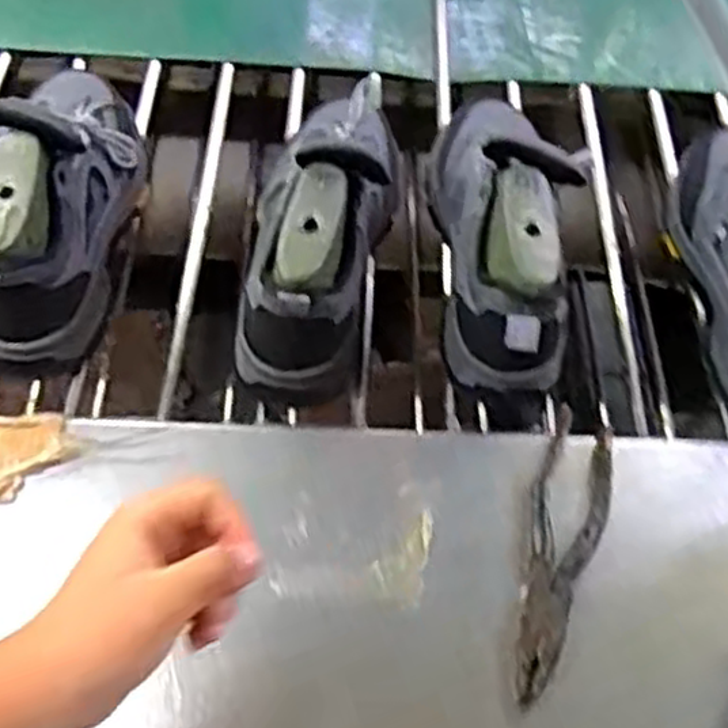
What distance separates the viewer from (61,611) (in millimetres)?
422

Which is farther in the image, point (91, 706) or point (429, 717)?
point (429, 717)

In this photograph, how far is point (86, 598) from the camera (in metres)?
0.421

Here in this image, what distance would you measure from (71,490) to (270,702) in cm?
19.0

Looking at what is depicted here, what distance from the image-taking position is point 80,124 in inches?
28.99

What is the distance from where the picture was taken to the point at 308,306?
63.0cm

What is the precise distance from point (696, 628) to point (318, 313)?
314 millimetres

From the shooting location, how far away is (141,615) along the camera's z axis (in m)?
0.419

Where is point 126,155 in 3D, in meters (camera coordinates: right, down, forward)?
(-0.196, -0.173, 0.773)

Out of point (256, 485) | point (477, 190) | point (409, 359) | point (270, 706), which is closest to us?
point (270, 706)

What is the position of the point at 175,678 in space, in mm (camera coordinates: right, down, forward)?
(-108, 177, 575)

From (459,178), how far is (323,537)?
1.000 ft

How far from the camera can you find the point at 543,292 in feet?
2.094

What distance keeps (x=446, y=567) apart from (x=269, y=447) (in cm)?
14.3

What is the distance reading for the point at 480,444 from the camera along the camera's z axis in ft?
2.221

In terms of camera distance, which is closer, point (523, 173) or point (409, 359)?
point (523, 173)

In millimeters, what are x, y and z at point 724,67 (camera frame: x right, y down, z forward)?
(104, -85, 263)

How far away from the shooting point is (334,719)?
0.576 metres

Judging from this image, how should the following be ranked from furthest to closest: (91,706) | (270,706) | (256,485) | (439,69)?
(439,69)
(256,485)
(270,706)
(91,706)

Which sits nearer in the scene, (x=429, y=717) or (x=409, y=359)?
(x=429, y=717)

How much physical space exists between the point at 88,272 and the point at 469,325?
0.934 ft

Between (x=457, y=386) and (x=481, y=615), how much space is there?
0.175 m

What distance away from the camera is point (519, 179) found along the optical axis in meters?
0.681
